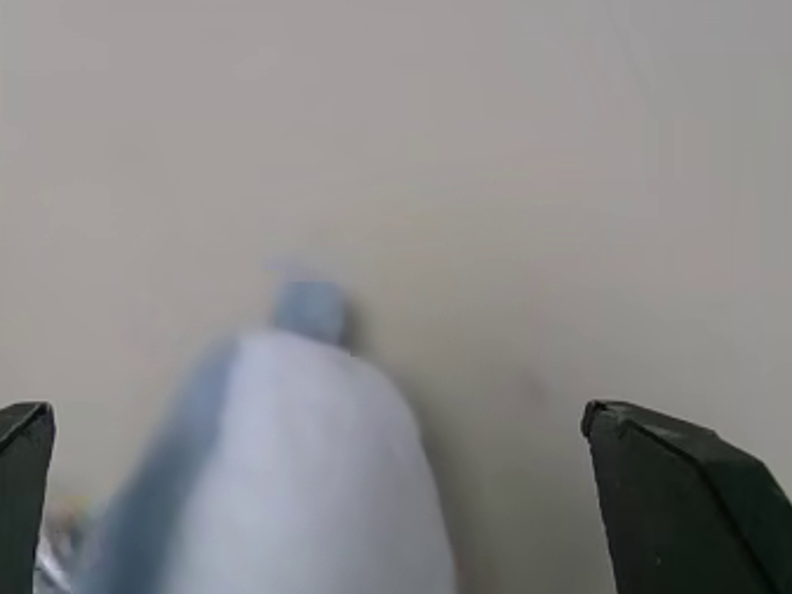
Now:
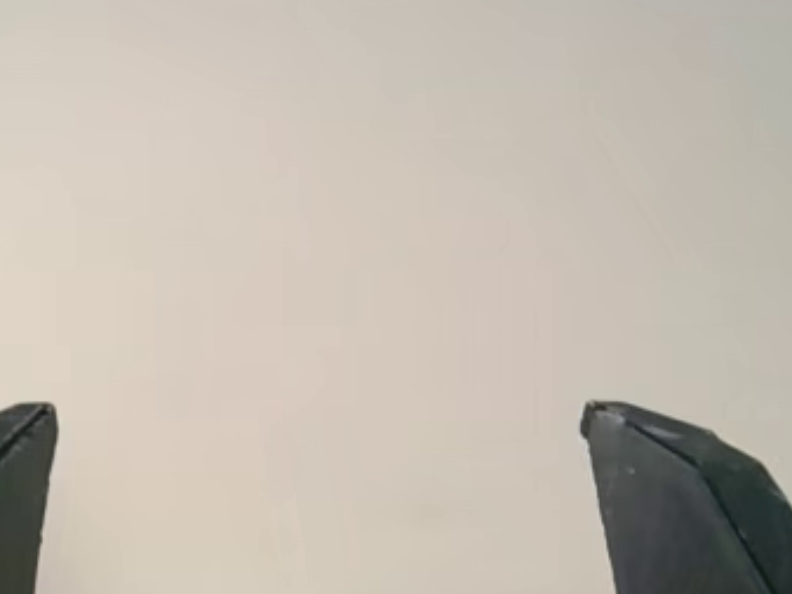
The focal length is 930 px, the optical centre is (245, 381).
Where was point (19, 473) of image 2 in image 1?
on the gripper
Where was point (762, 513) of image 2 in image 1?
on the gripper
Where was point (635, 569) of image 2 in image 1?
on the gripper
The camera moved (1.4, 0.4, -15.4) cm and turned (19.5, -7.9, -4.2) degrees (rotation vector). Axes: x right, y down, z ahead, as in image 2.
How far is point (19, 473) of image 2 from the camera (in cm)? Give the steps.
In image 1: it moves with the camera, so can't triangulate
Depth by eye ≈ 11.1 cm
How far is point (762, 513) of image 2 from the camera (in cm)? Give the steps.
In image 1: it moves with the camera, so can't triangulate
Depth by eye ≈ 9.2 cm
